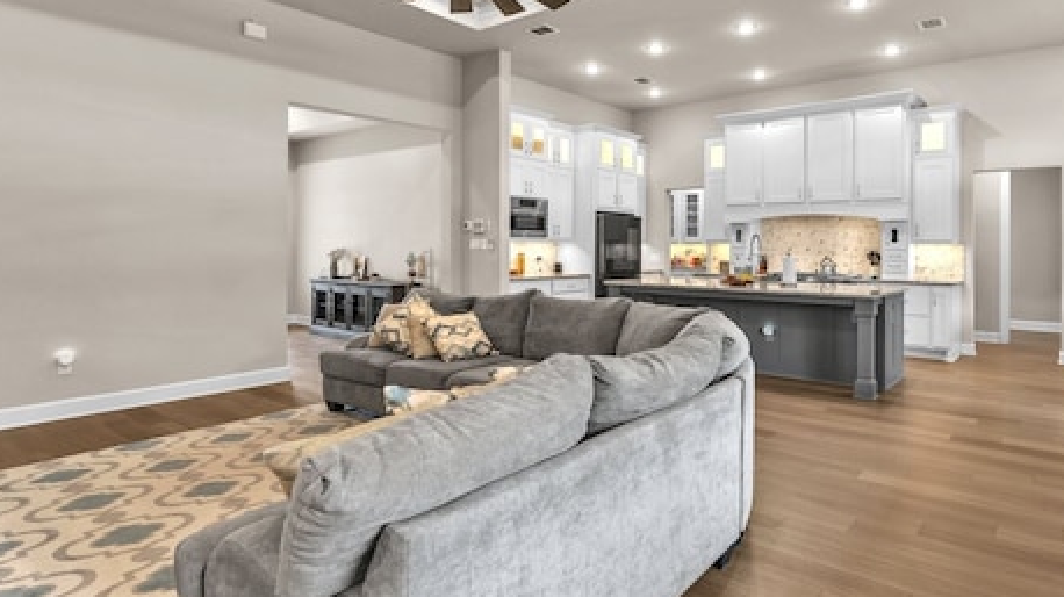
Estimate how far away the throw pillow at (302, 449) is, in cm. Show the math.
Endpoints: (285, 494), (400, 417)
Actual span ~ 33.4 cm
Span in the image = sqrt((400 - 285)**2 + (494 - 417)**2) = 138 px
Focal length ~ 620 px
Depth = focal length * actual span / span in the image = 620 * 33.4 / 138 = 150.1 cm
